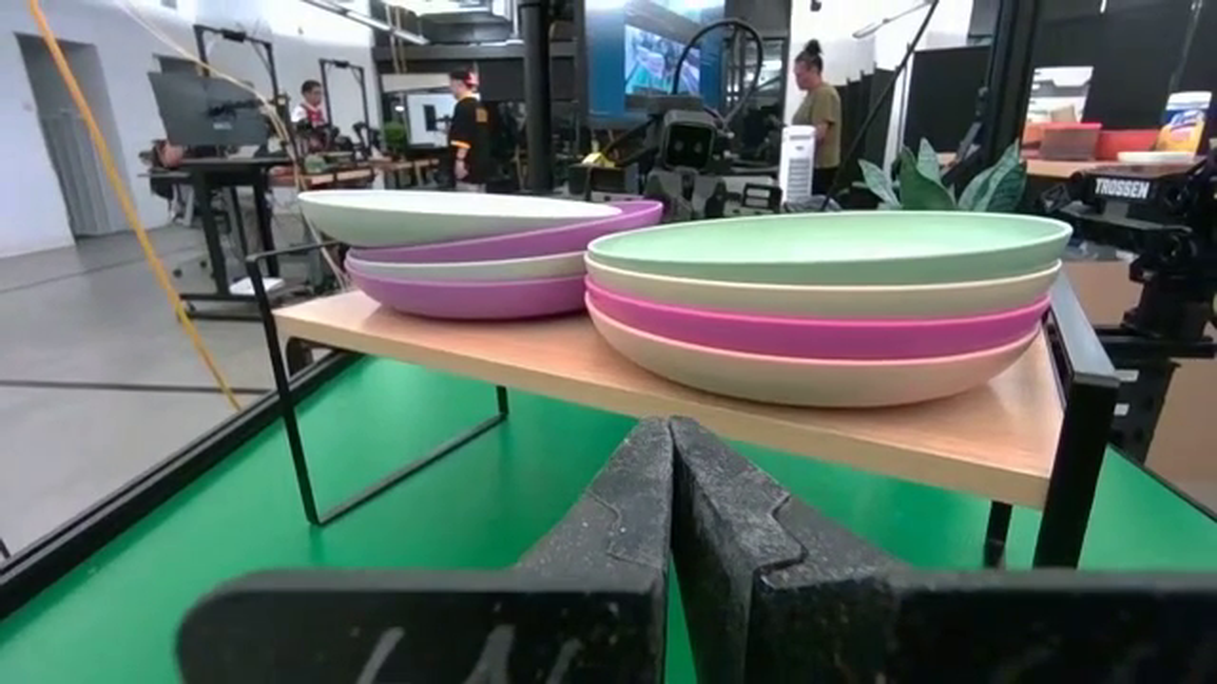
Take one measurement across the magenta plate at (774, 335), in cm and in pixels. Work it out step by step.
True size ≈ 15.0 cm
Opposite edges: (613, 317), (1032, 331)
Size in the image = √((1032 - 613)² + (331 - 317)²) = 419 px
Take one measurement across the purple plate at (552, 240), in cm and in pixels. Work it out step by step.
True size ≈ 15.1 cm
Opposite edges: (398, 262), (660, 215)
Size in the image = √((660 - 398)² + (262 - 215)²) = 266 px
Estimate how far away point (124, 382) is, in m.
2.919
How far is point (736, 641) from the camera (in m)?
0.068
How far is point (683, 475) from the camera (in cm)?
8.6
